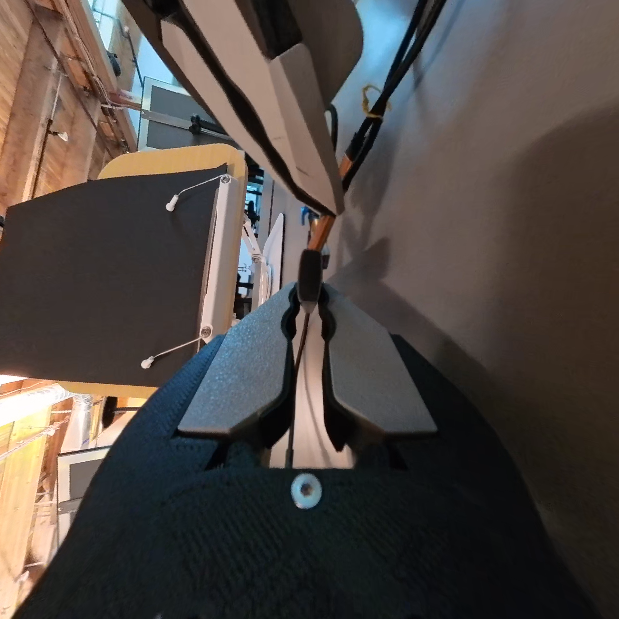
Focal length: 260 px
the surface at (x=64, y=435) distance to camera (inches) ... 172.4
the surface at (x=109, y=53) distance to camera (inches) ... 172.5
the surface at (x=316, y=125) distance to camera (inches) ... 3.9
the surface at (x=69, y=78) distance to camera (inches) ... 148.8
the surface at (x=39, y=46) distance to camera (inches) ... 132.4
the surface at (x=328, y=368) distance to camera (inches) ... 3.2
